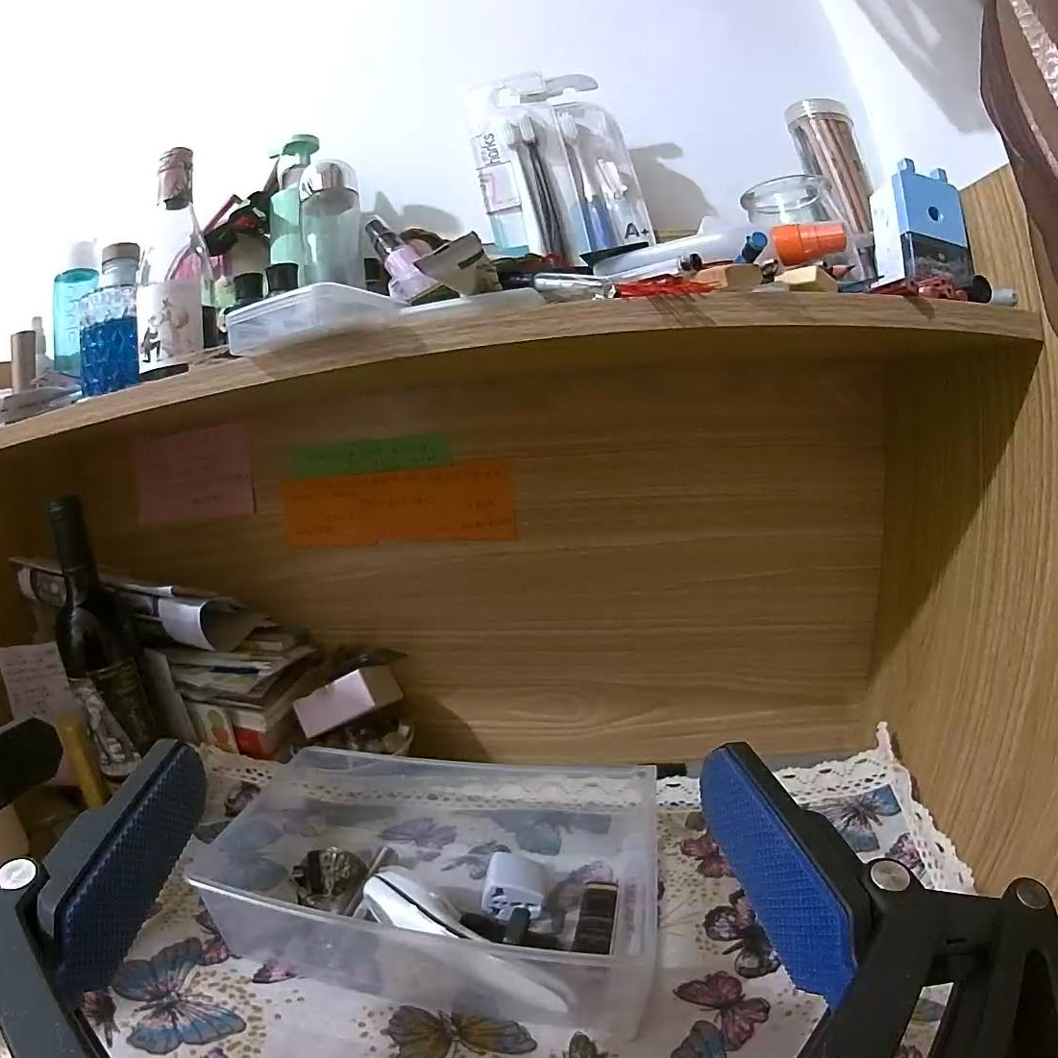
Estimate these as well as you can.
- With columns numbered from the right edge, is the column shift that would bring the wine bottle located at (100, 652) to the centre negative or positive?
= negative
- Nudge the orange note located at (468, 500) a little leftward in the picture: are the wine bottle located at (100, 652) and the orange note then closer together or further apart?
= closer together
